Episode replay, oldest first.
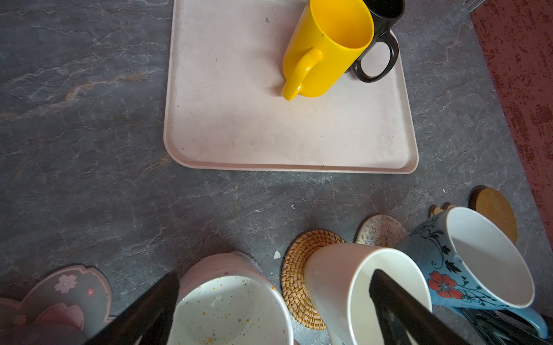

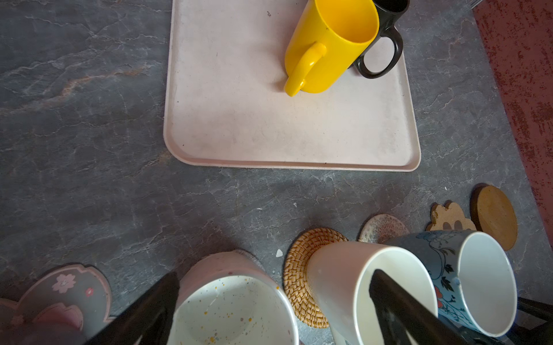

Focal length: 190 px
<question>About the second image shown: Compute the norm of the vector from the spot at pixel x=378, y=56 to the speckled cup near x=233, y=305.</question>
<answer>approx. 42.4 cm</answer>
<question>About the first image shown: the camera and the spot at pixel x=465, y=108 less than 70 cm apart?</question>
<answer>yes</answer>
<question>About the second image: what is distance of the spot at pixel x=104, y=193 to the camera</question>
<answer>approx. 19.5 cm</answer>
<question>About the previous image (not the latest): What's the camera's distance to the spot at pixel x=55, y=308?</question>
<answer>approx. 17.0 cm</answer>
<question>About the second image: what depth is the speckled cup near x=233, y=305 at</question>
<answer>approx. 19.8 cm</answer>
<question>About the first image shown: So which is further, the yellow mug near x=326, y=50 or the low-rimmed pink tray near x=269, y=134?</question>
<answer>the low-rimmed pink tray</answer>
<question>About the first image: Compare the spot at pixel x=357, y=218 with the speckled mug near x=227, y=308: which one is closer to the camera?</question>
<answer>the speckled mug near x=227, y=308</answer>
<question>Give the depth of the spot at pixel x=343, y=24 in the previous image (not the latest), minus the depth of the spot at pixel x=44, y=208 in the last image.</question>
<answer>6.8 cm</answer>
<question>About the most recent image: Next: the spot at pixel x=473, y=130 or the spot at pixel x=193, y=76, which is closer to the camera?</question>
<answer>the spot at pixel x=193, y=76</answer>
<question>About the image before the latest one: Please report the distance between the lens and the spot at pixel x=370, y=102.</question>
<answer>approx. 33.3 cm</answer>
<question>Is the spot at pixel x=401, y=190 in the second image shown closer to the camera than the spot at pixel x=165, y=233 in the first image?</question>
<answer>no</answer>
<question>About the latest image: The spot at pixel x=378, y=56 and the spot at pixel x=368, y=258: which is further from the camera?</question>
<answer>the spot at pixel x=378, y=56</answer>
